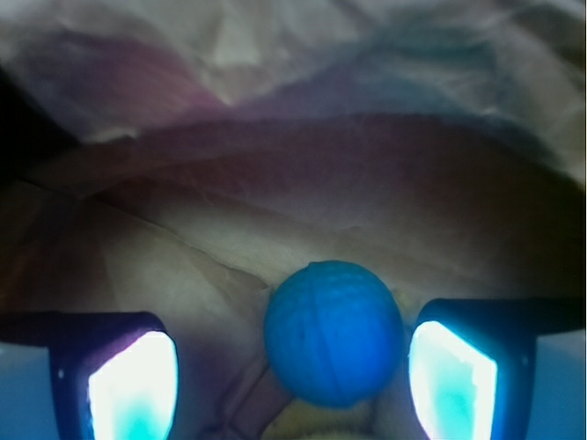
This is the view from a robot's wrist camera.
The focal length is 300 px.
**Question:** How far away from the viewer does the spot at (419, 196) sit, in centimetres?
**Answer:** 10.4 centimeters

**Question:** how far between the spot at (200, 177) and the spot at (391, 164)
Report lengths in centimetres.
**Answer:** 6.8 centimeters

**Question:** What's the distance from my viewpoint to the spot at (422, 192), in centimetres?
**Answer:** 10.4 centimeters

